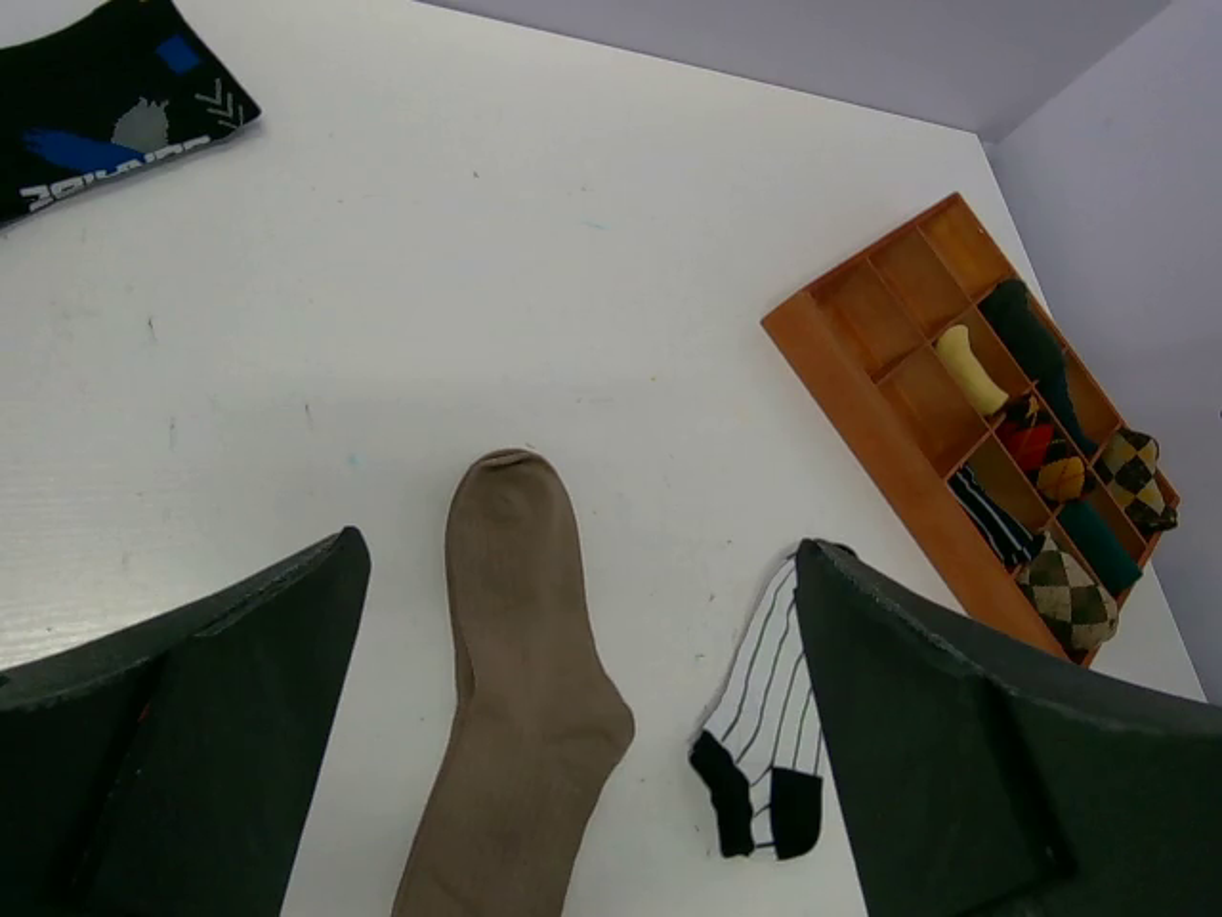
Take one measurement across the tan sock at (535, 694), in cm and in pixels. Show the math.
Actual span ≈ 9.5 cm
Opposite edges: (458, 683), (626, 707)
Apparent span = √((626 - 458)² + (707 - 683)²) = 170 px
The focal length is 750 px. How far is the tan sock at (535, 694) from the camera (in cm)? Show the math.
Distance = focal length · actual span / apparent span = 750 · 9.5 / 170 = 41.9 cm
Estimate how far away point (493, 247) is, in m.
0.49
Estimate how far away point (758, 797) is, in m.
0.44
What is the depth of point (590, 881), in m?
0.38
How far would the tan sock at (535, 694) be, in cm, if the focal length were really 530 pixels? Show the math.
Distance = focal length · actual span / apparent span = 530 · 9.5 / 170 = 29.6 cm
